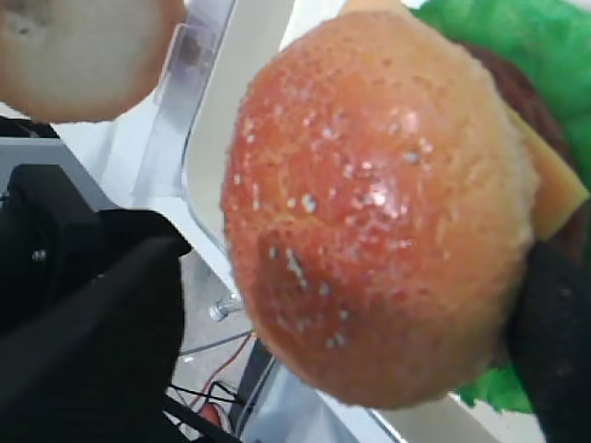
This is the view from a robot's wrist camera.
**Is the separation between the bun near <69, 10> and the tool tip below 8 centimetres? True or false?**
false

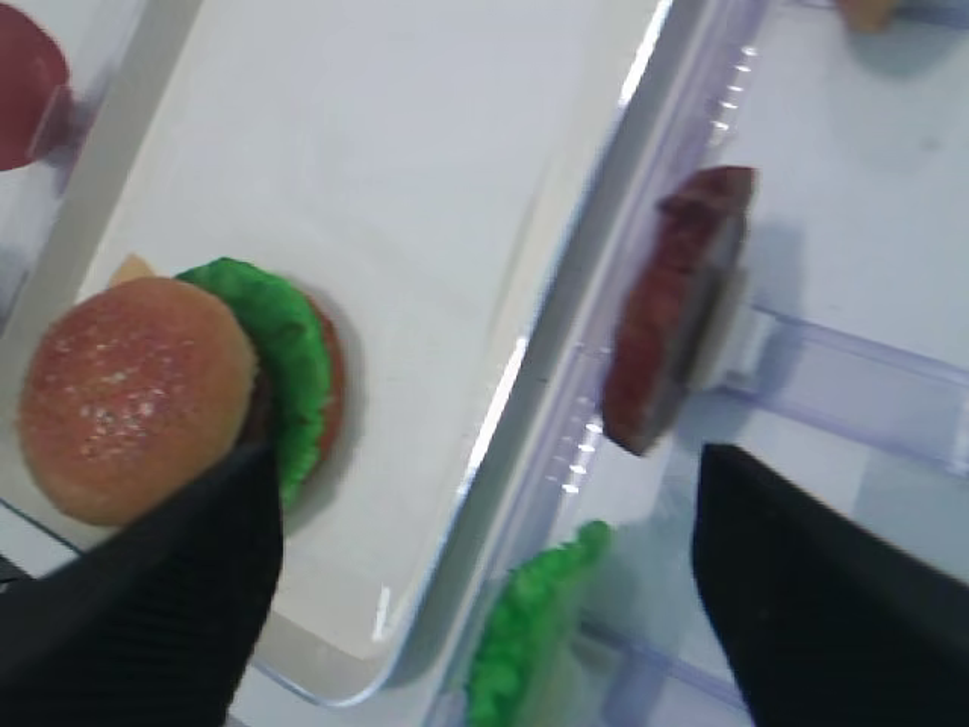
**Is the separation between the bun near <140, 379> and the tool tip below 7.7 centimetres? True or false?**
false

